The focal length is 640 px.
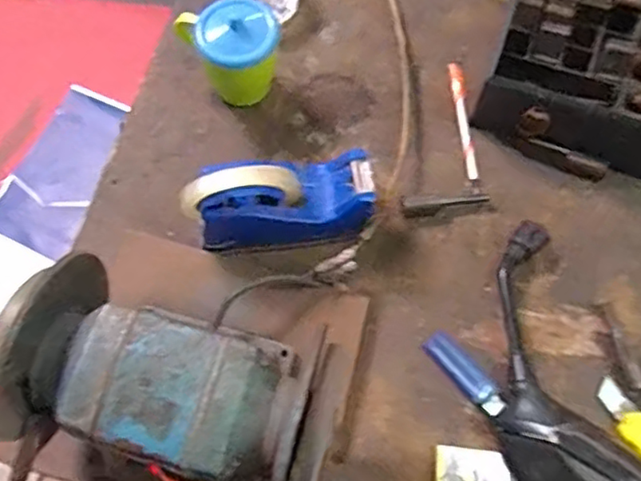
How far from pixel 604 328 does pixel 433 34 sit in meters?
0.341

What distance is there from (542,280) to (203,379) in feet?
1.148

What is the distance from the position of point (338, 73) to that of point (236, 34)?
0.480 ft

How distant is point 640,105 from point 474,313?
10.12 inches

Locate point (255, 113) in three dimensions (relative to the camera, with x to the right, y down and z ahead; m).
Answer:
(-0.069, -0.135, 0.663)

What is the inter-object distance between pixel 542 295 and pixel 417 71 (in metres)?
0.260

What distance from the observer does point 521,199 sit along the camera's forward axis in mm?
626

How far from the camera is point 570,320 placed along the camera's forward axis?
599 mm

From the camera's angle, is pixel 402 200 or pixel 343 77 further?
pixel 343 77

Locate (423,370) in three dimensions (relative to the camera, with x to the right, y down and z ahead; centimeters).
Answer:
(8.9, 11.2, 57.5)

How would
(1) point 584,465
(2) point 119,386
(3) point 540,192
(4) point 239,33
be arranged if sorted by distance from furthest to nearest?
(3) point 540,192 > (4) point 239,33 > (1) point 584,465 > (2) point 119,386

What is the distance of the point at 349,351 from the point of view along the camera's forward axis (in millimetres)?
562

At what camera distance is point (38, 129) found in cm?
141.7

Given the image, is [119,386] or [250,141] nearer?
[119,386]

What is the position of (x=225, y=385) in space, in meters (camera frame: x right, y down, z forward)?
(-0.059, 0.089, 0.400)

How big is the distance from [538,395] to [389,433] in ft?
0.407

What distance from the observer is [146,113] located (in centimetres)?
65.9

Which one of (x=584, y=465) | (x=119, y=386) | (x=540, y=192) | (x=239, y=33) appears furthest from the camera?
(x=540, y=192)

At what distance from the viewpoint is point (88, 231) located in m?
0.615

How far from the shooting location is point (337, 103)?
669 millimetres

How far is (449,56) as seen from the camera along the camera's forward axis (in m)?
0.684

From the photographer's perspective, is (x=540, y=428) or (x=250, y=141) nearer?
(x=540, y=428)

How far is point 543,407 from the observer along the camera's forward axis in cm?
53.4
